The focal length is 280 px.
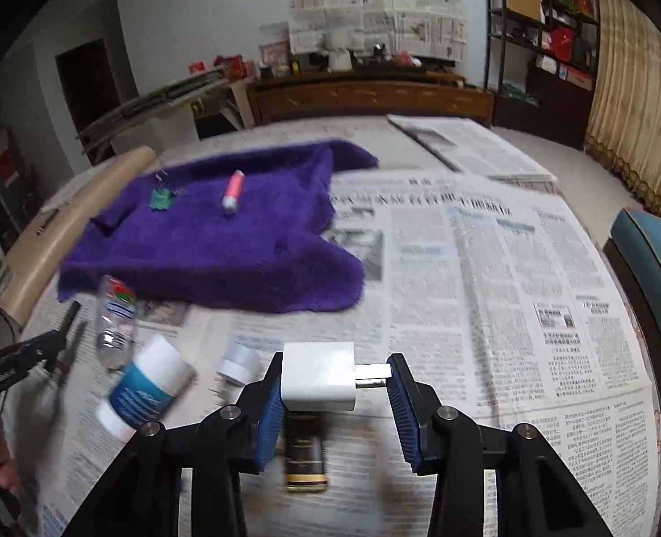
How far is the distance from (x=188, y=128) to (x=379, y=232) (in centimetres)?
169.5

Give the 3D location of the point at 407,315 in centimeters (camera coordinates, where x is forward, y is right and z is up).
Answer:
(17.6, 5.1, -3.1)

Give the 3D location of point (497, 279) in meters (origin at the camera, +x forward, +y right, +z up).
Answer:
(0.186, 0.129, -0.006)

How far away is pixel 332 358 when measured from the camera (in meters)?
0.101

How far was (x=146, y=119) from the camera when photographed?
103.9 centimetres

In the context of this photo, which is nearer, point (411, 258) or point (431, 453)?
point (431, 453)

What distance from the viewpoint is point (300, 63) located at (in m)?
1.672

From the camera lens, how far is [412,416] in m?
0.071

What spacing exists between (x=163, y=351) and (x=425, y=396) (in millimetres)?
144

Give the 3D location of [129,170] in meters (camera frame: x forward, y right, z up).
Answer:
(0.458, -0.439, 0.226)

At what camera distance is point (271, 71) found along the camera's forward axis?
5.460 feet

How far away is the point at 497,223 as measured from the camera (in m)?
0.230

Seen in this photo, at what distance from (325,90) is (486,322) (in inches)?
79.74

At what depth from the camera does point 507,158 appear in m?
0.337

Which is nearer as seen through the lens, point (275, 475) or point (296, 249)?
point (275, 475)

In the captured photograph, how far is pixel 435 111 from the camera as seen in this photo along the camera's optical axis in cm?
166.7

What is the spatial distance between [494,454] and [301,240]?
15.6 cm

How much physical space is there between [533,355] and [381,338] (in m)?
0.106

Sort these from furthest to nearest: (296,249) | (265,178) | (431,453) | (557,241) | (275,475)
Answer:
1. (265,178)
2. (557,241)
3. (296,249)
4. (275,475)
5. (431,453)

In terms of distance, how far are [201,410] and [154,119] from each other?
152.4 cm

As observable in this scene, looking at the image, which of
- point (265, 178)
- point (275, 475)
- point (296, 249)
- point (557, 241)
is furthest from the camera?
point (265, 178)

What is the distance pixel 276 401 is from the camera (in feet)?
0.287
